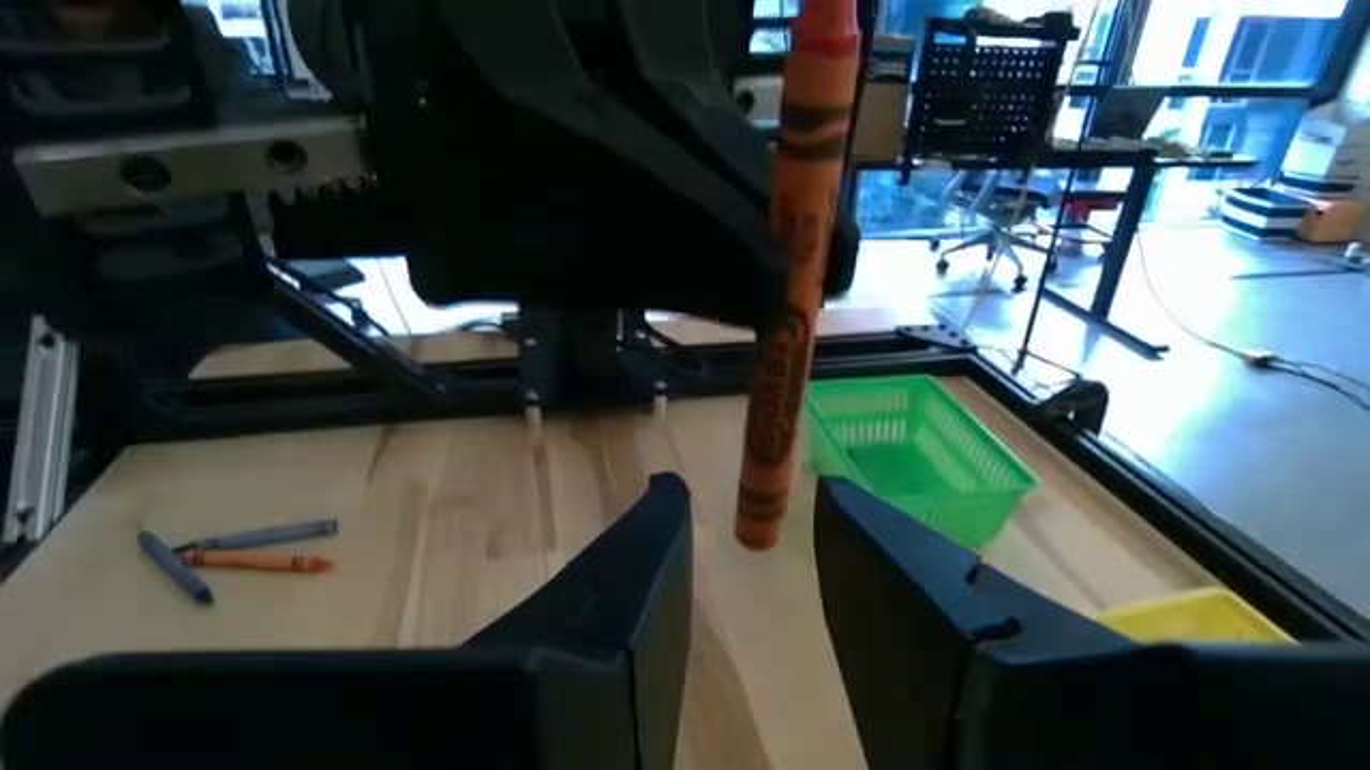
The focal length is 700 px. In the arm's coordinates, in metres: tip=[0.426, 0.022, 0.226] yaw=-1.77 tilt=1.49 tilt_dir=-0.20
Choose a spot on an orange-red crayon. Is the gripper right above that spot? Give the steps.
Orange-red crayon: at (820, 105)
Where the gripper would land: (765, 503)
Gap right in the picture ≈ 0.003 m
Gap up in the picture ≈ -0.004 m
Picture right, in the arm's axes = (cos(yaw), sin(yaw)) = (cos(-1.77), sin(-1.77)) = (-0.198, -0.980)
Picture up, in the arm's axes = (-sin(yaw), cos(yaw)) = (0.980, -0.198)
Move = gap right × picture right + gap up × picture up = 0.003 × (-0.198, -0.980) + (-0.004) × (0.980, -0.198) = (-0.005, -0.002) m
New position = tip + move = (0.426, 0.022) + (-0.005, -0.002) = (0.421, 0.020) m
Length of the move = √((-0.005)² + (-0.002)²) = 0.005 m
Lined up (within 0.02 m)? 0.005 < 0.02, so yes
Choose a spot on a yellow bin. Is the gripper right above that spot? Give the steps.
Yellow bin: at (1195, 617)
Where the gripper would land: (765, 503)
Gap right in the picture ≈ 0.243 m
Gap up in the picture ≈ 0.175 m, after correcting for the viewing angle (in raw pixels, the point is below the landing spot)
Picture right, in the arm's axes = (cos(yaw), sin(yaw)) = (cos(-1.77), sin(-1.77)) = (-0.198, -0.980)
Picture up, in the arm's axes = (-sin(yaw), cos(yaw)) = (0.980, -0.198)
Move = gap right × picture right + gap up × picture up = 0.243 × (-0.198, -0.980) + 0.175 × (0.980, -0.198) = (0.123, -0.273) m
New position = tip + move = (0.426, 0.022) + (0.123, -0.273) = (0.549, -0.251) m
Length of the move = √(0.123² + (-0.273)²) = 0.299 m
Lined up (within 0.02 m)? 0.299 ≥ 0.02, so no
